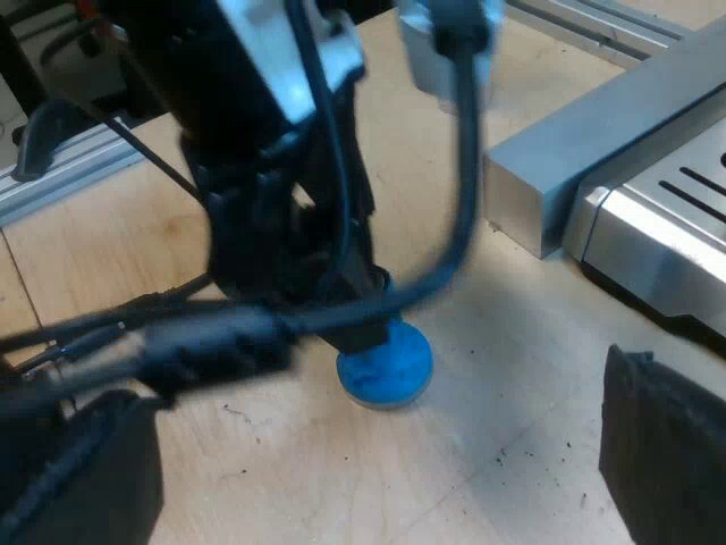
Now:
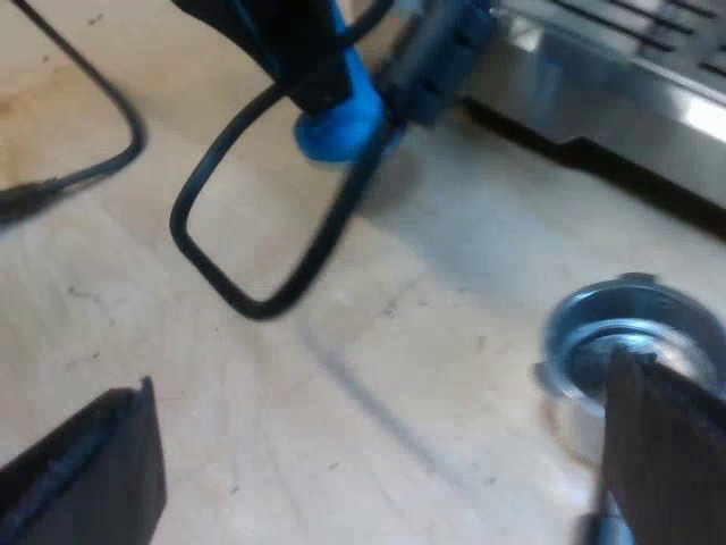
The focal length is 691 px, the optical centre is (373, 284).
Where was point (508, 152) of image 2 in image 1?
[615, 311]
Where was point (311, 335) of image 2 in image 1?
[429, 473]
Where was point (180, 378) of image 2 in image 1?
[315, 501]
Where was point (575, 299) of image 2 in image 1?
hidden
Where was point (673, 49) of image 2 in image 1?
out of view
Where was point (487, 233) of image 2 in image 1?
[593, 390]
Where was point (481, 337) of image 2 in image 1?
[585, 495]
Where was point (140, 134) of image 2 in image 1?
hidden
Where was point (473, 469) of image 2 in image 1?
out of view
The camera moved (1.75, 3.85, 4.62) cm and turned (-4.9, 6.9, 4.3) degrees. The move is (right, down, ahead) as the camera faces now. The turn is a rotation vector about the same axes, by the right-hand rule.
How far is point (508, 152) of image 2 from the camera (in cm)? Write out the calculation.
Match in image 1: (615, 311)
Lens distortion: small
With the camera's turn undone = (615, 311) rotated by (4.9, -6.9, -4.3) degrees = (524, 237)
Shift in y = 237 - 152 = 85 px
Pixels from centre = 237 - 284 = -47 px
Depth = (focal length × move down - pixels from centre × move ahead) / shift = (691 × 3.85 - (-47) × 4.62) / 85 = (2660.35 - (-217.14)) / 85 = 2877.49 / 85 = 33.9 cm
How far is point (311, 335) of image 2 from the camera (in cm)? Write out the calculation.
Match in image 1: (429, 473)
Lens distortion: small
With the camera's turn undone = (429, 473) rotated by (4.9, -6.9, -4.3) degrees = (357, 409)
Shift in y = 409 - 335 = 74 px
Pixels from centre = 409 - 284 = 125 px
Depth = (focal length × move down - pixels from centre × move ahead) / shift = (691 × 3.85 - 125 × 4.62) / 74 = (2660.35 - 577.5) / 74 = 2082.85 / 74 = 28.1 cm
